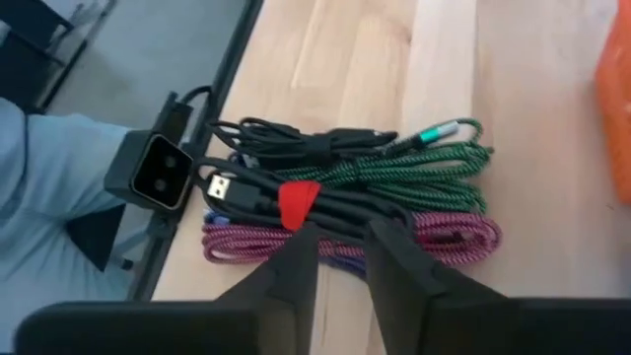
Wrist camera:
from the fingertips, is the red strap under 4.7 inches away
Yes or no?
yes
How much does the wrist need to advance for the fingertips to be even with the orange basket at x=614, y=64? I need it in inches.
The fingertips would draw even with the orange basket after a forward move of 3.4 inches.
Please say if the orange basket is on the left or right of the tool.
The lateral correction needed for the orange basket is to the right.
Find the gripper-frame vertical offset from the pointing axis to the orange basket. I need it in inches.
In the eye-in-hand camera, the up/down gap between the gripper's aim and the orange basket is 2.1 inches up.
